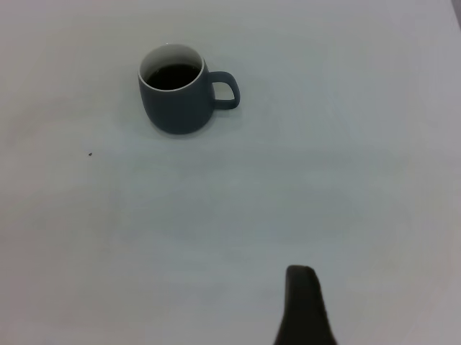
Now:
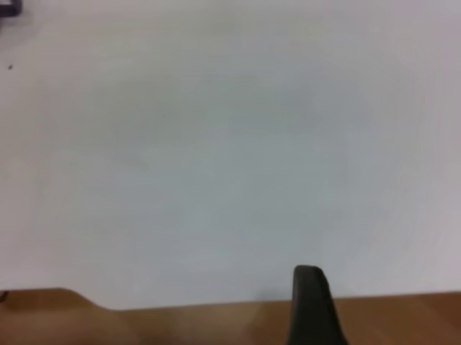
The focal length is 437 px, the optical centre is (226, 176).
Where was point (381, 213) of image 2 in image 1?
[417, 303]
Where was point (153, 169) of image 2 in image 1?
[199, 247]
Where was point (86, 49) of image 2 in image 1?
[151, 145]
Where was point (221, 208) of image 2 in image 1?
[260, 288]
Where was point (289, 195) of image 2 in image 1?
[325, 280]
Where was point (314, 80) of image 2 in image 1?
[348, 178]
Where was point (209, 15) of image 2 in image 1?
[256, 122]
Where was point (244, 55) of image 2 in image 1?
[285, 155]
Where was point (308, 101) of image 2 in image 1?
[343, 196]
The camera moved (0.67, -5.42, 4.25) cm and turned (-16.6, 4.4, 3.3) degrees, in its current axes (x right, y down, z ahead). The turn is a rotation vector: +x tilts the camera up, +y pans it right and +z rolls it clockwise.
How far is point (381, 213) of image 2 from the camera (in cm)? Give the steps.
Same point in image 1: (417, 303)
Lens distortion: small
With the camera's turn undone = (417, 303) rotated by (16.6, -4.4, -3.3) degrees = (375, 162)
Parallax in y = 162 - 213 = -51 px
Pixels from centre = 162 - 176 = -14 px
Depth = (focal length * move down - pixels from centre * move ahead) / parallax = (437 * (-5.42) - (-14) * 4.25) / (-51) = (-2368.54 - (-59.5)) / (-51) = -2309.04 / (-51) = 45.3 cm
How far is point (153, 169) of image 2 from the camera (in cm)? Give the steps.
Same point in image 1: (199, 247)
Lens distortion: small
With the camera's turn undone = (199, 247) rotated by (16.6, -4.4, -3.3) degrees = (166, 122)
Parallax in y = 122 - 169 = -47 px
Pixels from centre = 122 - 176 = -54 px
Depth = (focal length * move down - pixels from centre * move ahead) / parallax = (437 * (-5.42) - (-54) * 4.25) / (-47) = (-2368.54 - (-229.5)) / (-47) = -2139.04 / (-47) = 45.5 cm
